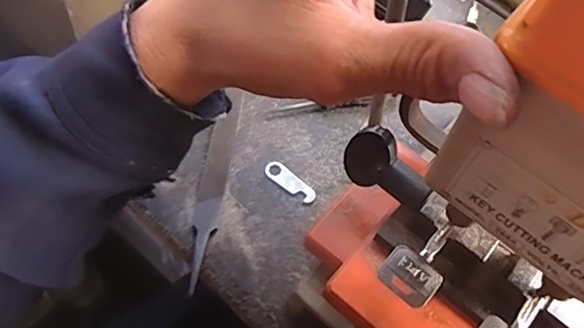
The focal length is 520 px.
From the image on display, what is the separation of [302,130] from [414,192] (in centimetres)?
15.0

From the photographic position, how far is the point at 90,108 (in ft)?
0.67

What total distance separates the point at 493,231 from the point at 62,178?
18.2cm

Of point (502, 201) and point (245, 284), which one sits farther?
point (245, 284)

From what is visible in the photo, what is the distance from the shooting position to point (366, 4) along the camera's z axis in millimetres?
172

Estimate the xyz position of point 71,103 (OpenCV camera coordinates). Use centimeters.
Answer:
(-8.7, -2.4, 20.6)

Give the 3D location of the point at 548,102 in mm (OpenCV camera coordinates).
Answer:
(73, -18, 149)

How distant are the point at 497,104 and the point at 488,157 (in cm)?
5.2

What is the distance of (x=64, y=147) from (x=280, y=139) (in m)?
0.22

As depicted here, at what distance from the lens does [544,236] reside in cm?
19.9

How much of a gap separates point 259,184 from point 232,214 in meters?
0.03

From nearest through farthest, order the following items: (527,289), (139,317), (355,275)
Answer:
(527,289) → (355,275) → (139,317)

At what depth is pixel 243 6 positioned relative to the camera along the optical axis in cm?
17.8

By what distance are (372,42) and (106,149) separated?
119 millimetres

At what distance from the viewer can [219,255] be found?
1.209ft

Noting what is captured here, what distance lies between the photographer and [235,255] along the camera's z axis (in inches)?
14.52

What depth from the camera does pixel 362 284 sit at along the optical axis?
0.942 feet

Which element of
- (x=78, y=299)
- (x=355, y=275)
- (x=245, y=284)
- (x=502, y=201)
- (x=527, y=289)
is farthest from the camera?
(x=78, y=299)

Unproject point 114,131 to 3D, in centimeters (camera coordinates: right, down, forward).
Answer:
(-7.2, -1.3, 21.1)

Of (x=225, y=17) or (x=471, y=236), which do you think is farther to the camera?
(x=471, y=236)

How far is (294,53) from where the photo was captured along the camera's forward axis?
168 millimetres

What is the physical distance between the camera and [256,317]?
0.35 metres
